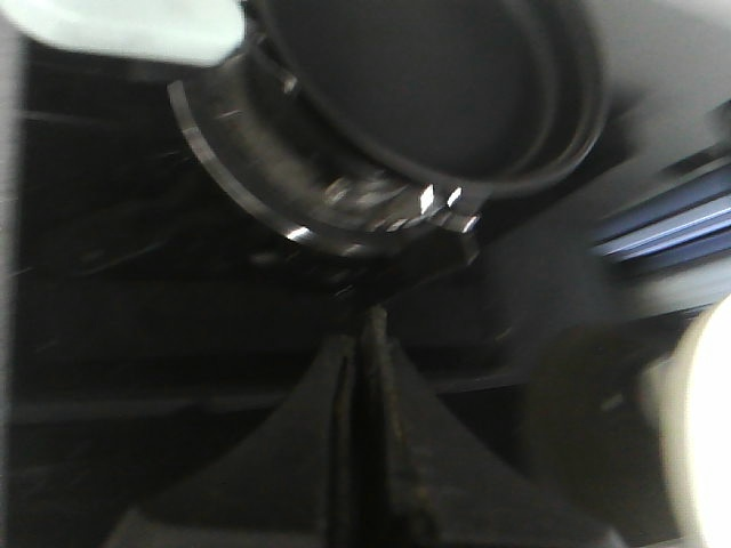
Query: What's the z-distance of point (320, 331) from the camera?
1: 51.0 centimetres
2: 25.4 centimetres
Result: 2
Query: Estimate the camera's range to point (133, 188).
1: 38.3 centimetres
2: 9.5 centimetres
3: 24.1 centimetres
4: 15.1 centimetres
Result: 3
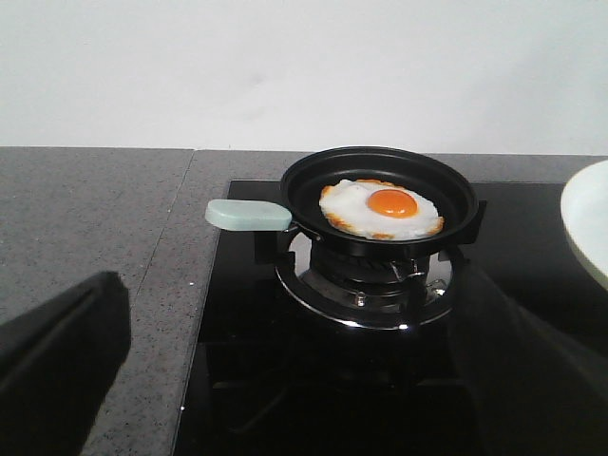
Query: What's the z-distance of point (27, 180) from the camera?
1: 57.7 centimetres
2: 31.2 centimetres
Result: 1
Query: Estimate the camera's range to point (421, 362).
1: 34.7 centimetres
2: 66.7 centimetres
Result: 1
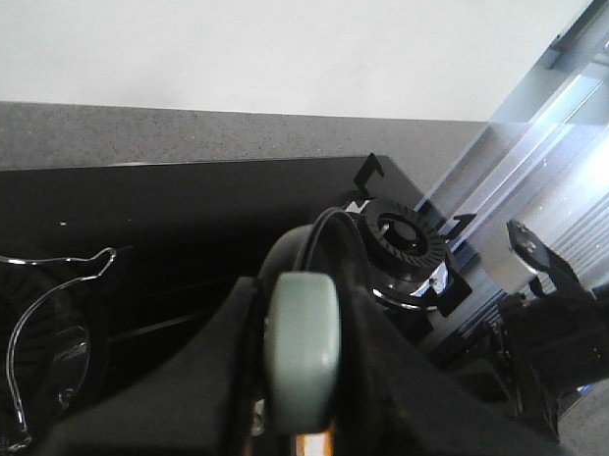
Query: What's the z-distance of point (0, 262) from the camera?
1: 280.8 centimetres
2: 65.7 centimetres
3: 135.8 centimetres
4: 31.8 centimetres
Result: 4
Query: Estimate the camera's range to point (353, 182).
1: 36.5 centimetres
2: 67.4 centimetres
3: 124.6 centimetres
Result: 2
